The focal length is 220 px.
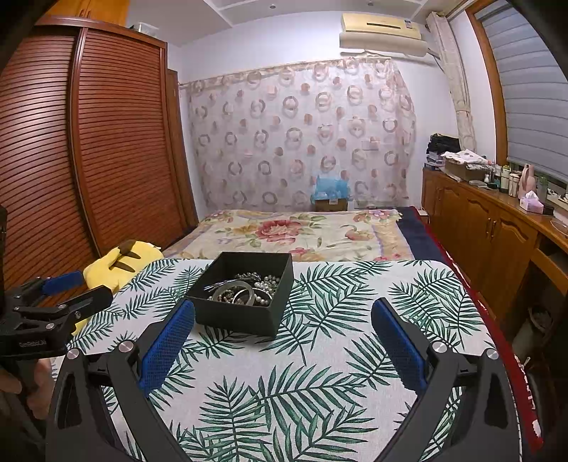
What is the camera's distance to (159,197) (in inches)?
45.86

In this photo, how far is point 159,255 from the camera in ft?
2.51

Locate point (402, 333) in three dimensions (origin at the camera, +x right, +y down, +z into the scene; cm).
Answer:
(5.0, 3.9, 7.5)

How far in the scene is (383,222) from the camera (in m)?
1.25

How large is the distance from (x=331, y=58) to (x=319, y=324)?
229.4cm

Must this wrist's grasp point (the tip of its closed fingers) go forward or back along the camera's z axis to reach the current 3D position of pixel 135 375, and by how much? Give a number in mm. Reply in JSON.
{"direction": "back", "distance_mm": 75}

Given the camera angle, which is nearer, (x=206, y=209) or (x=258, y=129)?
(x=258, y=129)

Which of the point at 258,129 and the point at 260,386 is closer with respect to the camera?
the point at 260,386

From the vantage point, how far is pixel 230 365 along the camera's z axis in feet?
0.76

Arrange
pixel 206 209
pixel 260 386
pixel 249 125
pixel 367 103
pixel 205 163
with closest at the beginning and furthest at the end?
pixel 260 386 → pixel 367 103 → pixel 249 125 → pixel 205 163 → pixel 206 209

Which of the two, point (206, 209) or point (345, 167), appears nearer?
point (345, 167)

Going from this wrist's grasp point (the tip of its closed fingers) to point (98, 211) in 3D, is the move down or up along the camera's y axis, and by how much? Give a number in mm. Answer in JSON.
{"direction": "up", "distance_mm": 164}

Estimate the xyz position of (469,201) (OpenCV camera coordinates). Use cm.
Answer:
(129.6, -26.6, 109.4)

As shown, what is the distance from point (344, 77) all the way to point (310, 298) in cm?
213.9

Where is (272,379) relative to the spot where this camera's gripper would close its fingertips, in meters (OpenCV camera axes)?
(-0.013, 0.121, 0.081)

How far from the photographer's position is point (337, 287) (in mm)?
345

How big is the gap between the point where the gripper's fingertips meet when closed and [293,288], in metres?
0.23

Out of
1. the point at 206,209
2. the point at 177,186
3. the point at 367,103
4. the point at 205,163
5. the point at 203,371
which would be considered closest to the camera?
the point at 203,371

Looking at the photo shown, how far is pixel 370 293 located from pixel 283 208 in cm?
200.0

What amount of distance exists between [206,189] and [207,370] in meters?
2.36

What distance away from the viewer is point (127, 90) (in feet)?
2.47

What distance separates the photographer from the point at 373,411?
0.506 feet

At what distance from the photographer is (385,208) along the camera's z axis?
196.6cm

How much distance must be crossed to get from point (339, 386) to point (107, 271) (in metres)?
0.76

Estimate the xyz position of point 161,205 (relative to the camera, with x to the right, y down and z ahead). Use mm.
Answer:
(-746, -210, 1187)

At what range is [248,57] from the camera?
1.65 meters

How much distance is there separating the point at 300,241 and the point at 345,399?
99.1 centimetres
